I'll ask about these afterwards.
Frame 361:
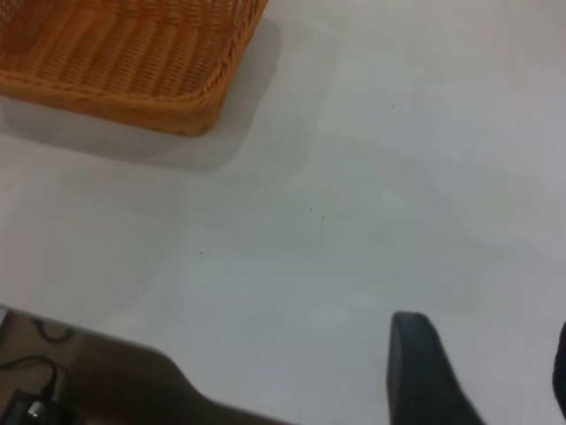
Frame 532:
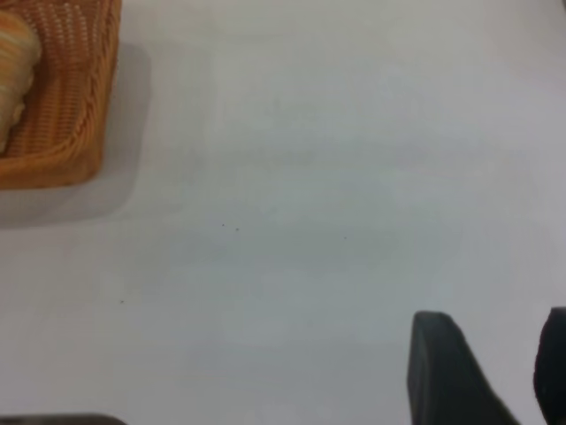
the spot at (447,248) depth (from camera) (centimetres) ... 45
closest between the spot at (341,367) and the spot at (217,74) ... spot at (341,367)
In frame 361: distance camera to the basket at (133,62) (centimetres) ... 54
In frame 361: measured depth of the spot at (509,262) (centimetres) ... 45
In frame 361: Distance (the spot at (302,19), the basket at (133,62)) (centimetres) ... 18
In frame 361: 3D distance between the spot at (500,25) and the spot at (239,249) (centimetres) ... 37
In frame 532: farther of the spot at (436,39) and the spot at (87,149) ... spot at (436,39)
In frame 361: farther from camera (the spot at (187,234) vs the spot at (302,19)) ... spot at (302,19)
